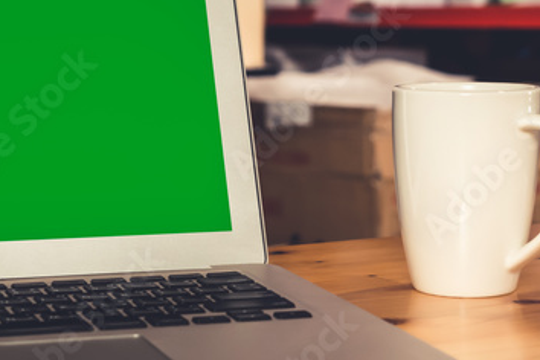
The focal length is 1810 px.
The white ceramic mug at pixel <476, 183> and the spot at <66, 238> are 0.189 m apart.
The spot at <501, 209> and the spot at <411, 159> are 0.046 m apart.
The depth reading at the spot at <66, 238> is 0.832 m.
